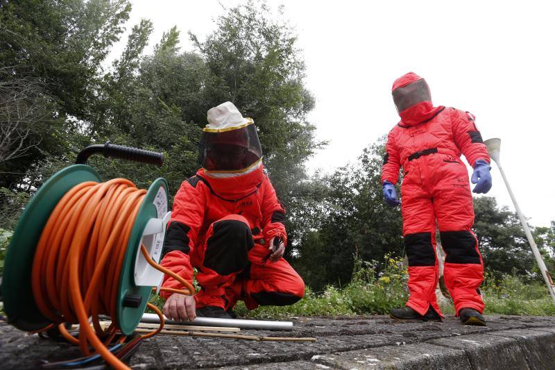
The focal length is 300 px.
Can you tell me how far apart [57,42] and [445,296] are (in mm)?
19016

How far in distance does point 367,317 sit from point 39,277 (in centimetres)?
299

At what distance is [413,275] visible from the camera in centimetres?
263

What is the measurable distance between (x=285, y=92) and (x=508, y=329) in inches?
470

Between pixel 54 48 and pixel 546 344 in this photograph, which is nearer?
pixel 546 344

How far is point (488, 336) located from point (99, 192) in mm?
2157

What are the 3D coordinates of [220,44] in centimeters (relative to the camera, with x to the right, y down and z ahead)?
(-251, -626, 1313)

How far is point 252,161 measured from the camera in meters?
2.26

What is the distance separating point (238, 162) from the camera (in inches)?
85.4

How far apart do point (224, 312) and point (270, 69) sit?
12163 millimetres

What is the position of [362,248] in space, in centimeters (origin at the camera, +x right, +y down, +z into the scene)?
(550, 413, 1909)

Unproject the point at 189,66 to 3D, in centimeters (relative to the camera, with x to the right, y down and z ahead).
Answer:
(-420, -563, 1402)

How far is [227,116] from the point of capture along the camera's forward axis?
214 centimetres

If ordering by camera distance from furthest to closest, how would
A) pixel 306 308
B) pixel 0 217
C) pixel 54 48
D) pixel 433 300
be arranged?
pixel 54 48 → pixel 0 217 → pixel 306 308 → pixel 433 300

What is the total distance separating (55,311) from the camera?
87cm

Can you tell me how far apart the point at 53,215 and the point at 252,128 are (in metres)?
1.61

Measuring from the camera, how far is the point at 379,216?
1970cm

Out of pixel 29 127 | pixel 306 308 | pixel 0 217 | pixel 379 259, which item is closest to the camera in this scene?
pixel 306 308

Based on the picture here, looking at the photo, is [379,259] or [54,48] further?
[379,259]

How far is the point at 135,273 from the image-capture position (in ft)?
2.98

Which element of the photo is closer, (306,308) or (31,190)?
(306,308)

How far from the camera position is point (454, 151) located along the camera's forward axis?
2.96 metres

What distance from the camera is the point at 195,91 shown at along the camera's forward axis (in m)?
13.1
